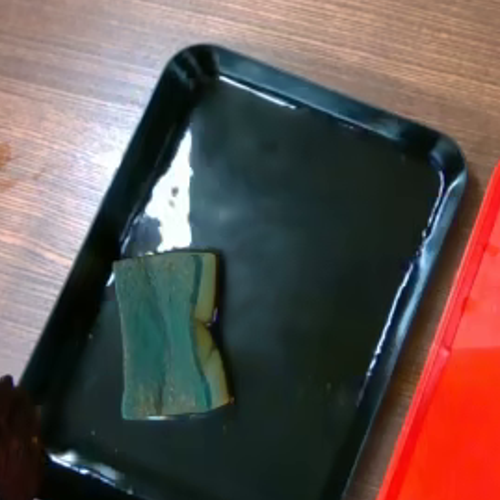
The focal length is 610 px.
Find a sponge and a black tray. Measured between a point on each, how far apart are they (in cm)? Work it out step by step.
Sponge: at (173, 337), depth ≈ 35.6 cm
Black tray: at (303, 186), depth ≈ 37.6 cm
Difference in the image plane ≈ 11.7 cm
Depth difference = 37.6 - 35.6 = 2.0 cm
Distance = √(difference in the image plane² + depth difference²) = √(11.7² + 2.0²) = 11.9 cm
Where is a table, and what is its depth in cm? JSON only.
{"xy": [365, 478], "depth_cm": 35.1}
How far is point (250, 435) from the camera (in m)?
0.355
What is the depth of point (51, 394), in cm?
35.4
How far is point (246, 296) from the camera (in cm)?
36.7
